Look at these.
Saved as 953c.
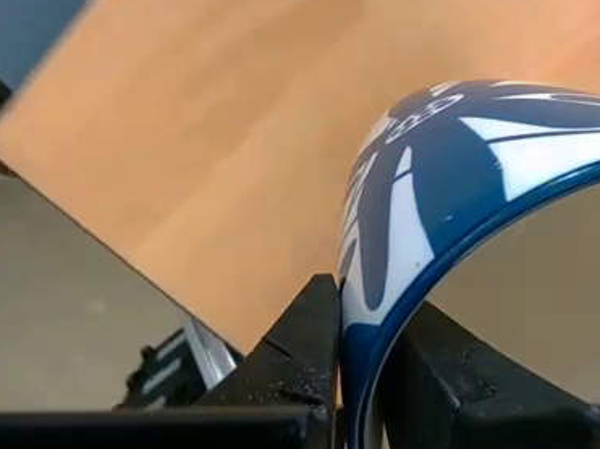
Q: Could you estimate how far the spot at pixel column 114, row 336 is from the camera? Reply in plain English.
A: 140.8 cm or so.
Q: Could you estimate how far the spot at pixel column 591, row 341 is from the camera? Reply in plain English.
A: Its depth is about 13.1 cm.
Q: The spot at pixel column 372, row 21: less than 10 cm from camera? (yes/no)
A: No.
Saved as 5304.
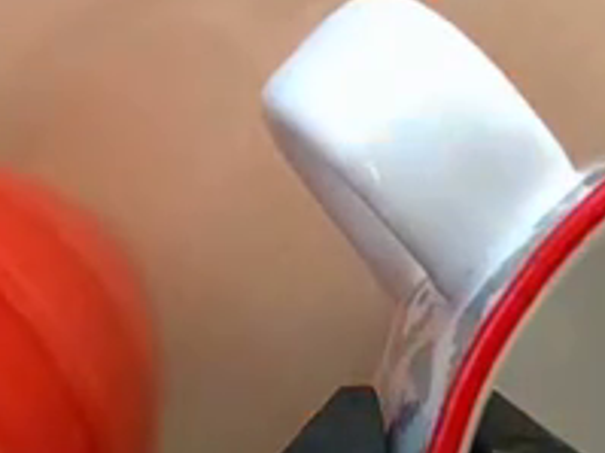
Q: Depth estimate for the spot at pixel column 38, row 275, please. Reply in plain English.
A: About 13.4 cm from the camera.
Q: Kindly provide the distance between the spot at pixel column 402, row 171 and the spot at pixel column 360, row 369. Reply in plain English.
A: I get 10.5 cm.
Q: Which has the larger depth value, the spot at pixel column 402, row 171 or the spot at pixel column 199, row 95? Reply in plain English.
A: The spot at pixel column 199, row 95 is farther.
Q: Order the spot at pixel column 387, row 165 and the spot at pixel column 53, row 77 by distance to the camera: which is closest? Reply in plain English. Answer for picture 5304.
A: It looks like the spot at pixel column 387, row 165 is nearer.
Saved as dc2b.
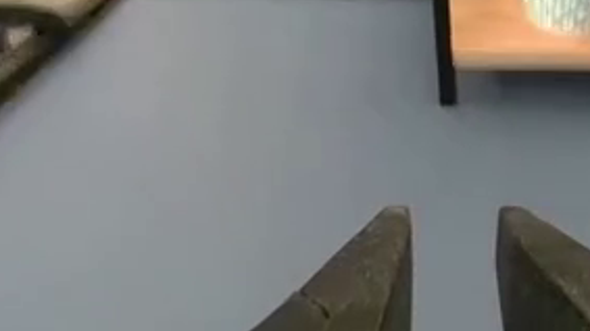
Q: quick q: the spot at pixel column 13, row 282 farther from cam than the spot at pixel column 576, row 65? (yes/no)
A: No.
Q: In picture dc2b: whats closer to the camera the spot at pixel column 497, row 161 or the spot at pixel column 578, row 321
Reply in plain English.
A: The spot at pixel column 578, row 321 is nearer.
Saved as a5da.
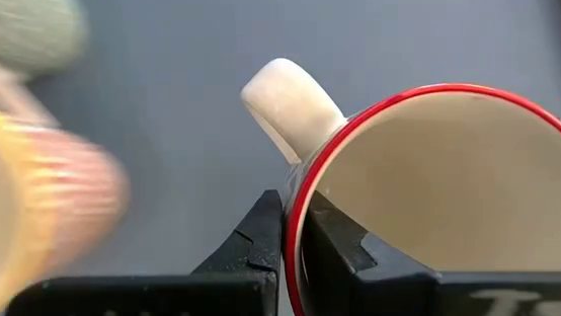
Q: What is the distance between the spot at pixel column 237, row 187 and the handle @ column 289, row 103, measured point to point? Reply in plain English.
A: Looks like 14.4 cm.
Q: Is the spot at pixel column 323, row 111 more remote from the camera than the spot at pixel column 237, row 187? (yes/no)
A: No.
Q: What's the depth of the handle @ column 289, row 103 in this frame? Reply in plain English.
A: I'd estimate 10.4 cm.
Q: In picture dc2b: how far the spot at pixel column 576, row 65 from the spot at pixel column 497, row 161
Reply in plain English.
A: It's about 9.5 cm.
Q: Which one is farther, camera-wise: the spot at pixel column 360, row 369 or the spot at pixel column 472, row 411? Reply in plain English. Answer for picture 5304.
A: The farther one is the spot at pixel column 360, row 369.
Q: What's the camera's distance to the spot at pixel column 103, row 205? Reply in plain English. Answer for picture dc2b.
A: Looks like 42.0 cm.
